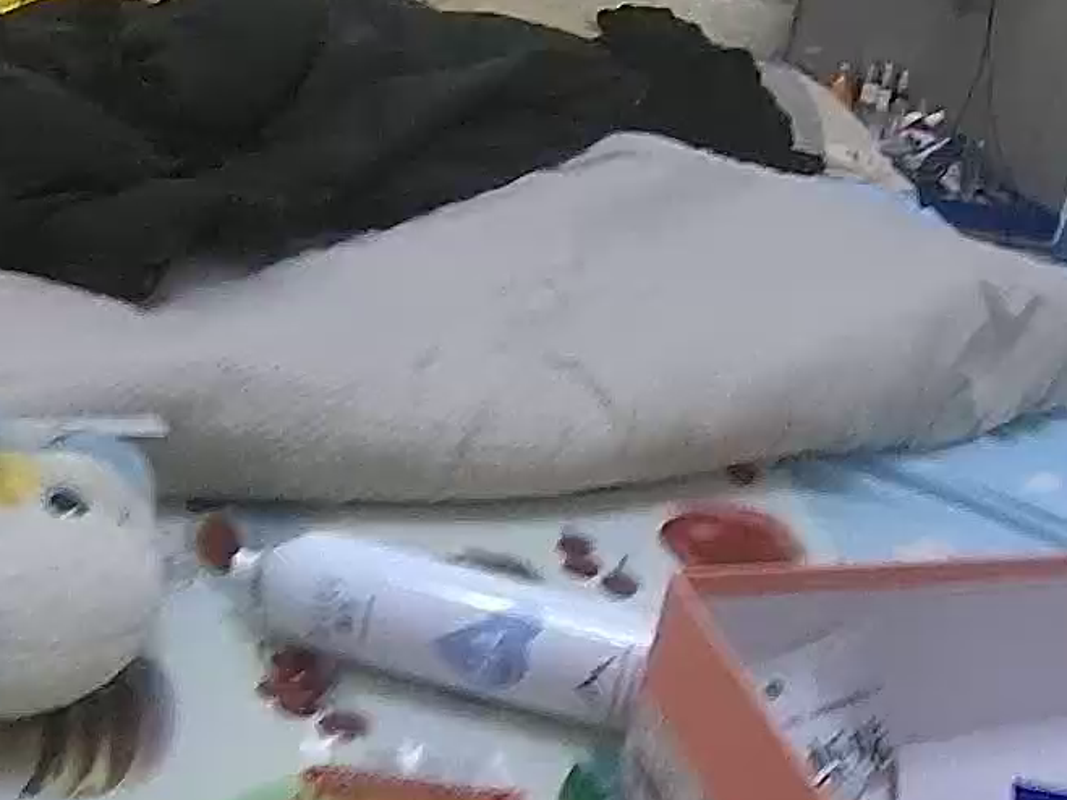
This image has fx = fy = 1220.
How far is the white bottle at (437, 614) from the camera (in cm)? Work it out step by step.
True size ~ 6.3 cm
Endpoints: (418, 686), (453, 559)
Size in the image = sqrt((453 - 418)**2 + (686 - 559)**2) = 132 px
Distance from the camera = focal length * true size / size in the image = 1220 * 6.3 / 132 = 58.2 cm
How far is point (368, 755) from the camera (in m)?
0.538
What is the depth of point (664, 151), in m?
1.012
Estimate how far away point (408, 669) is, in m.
0.569
